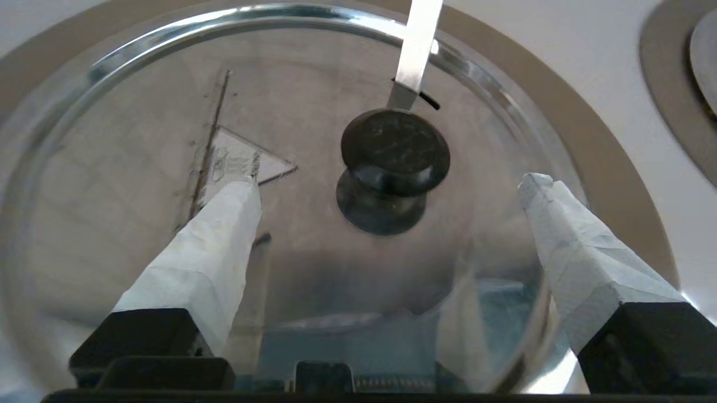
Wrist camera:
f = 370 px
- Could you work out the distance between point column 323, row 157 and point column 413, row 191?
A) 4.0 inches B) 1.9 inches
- B)
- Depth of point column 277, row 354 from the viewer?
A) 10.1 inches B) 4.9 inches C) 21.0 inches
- B)
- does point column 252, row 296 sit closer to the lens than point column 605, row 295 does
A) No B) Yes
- A)
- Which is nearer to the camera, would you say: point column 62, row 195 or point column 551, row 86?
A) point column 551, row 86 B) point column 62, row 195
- B)
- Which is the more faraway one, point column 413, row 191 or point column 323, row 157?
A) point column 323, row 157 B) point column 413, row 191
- A)
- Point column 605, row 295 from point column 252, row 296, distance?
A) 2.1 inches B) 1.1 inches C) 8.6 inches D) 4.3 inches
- D)
